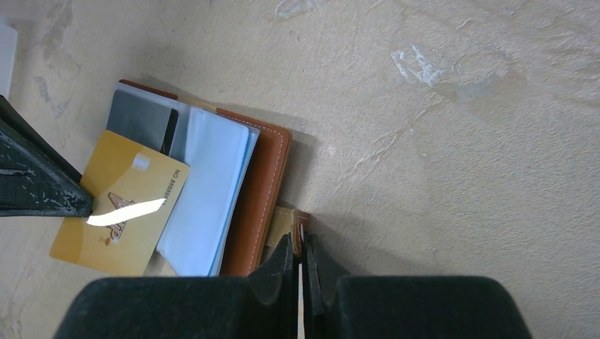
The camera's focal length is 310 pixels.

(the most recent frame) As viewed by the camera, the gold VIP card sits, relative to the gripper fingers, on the left.
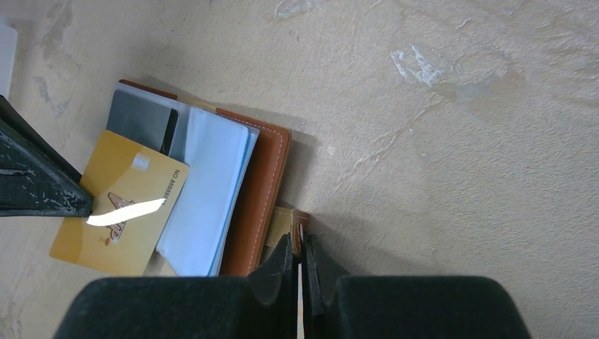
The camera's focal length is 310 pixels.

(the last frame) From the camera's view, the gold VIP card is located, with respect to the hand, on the left.
